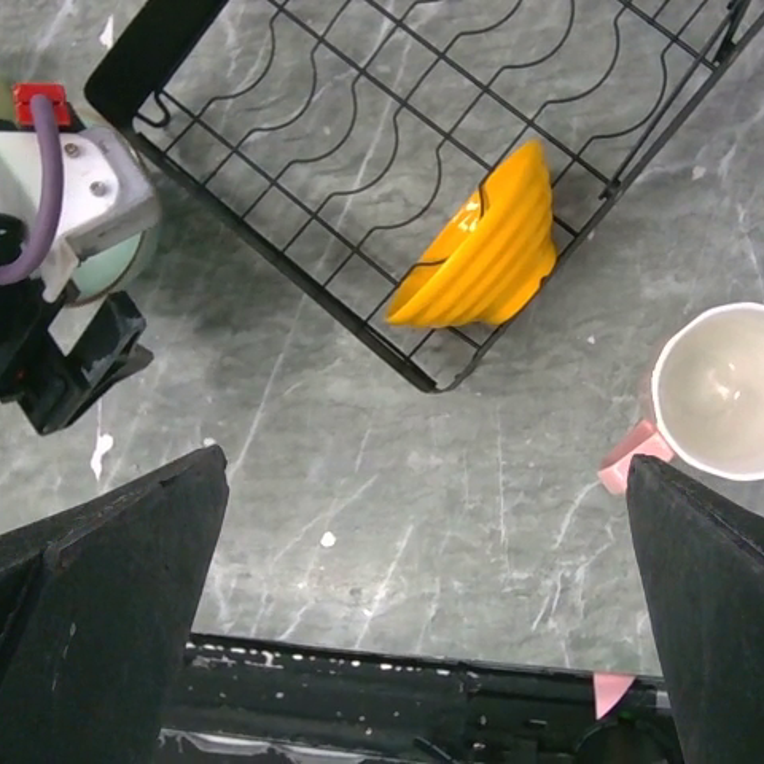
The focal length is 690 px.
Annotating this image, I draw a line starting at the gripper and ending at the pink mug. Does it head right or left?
right

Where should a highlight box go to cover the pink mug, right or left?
right

